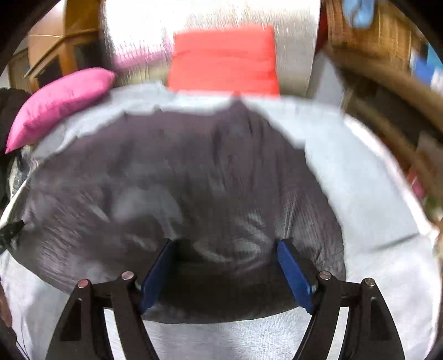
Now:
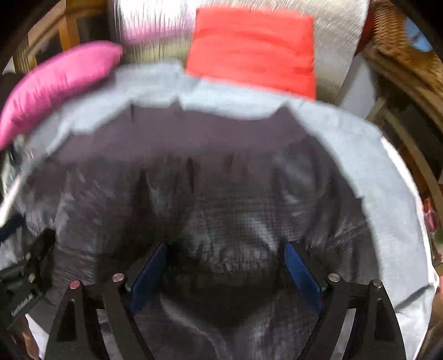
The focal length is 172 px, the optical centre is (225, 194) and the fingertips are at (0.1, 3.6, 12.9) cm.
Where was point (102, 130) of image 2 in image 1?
[102, 132]
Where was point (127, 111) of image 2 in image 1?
[122, 118]
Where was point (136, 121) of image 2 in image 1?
[129, 125]
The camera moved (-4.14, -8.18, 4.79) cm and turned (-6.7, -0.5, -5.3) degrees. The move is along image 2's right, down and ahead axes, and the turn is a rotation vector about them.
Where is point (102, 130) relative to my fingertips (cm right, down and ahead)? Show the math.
Same point in image 1: (102, 132)
Lens distortion: too large to triangulate
Depth by eye ≈ 21.3 cm
Right of the camera ≈ -20.1 cm
Down from the camera ≈ -10.7 cm
From the fingertips = (right, down, depth) - fingertips = (-20.1, -10.7, 21.3) - (0.1, 3.6, 12.9) = (-20.2, -14.3, 8.4) cm
Between the fingers? no
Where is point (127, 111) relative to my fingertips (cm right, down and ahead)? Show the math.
Same point in image 1: (122, 118)
Lens distortion: too large to triangulate
Depth by eye ≈ 23.2 cm
Right of the camera ≈ -16.6 cm
Down from the camera ≈ -14.3 cm
From the fingertips = (right, down, depth) - fingertips = (-16.6, -14.3, 23.2) - (0.1, 3.6, 12.9) = (-16.7, -17.9, 10.3) cm
Between the fingers? no
